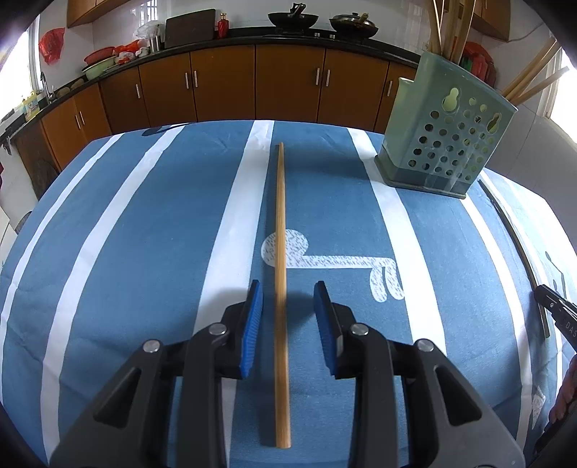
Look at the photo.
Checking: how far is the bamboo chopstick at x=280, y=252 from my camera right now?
I'd say 144 millimeters.
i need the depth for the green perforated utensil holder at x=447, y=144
I'd estimate 161 millimeters.
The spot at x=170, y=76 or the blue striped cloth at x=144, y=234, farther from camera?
The spot at x=170, y=76 is further.
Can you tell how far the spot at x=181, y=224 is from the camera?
Somewhere near 157 millimeters.
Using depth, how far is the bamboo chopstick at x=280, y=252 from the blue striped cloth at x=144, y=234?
108 millimeters or so.
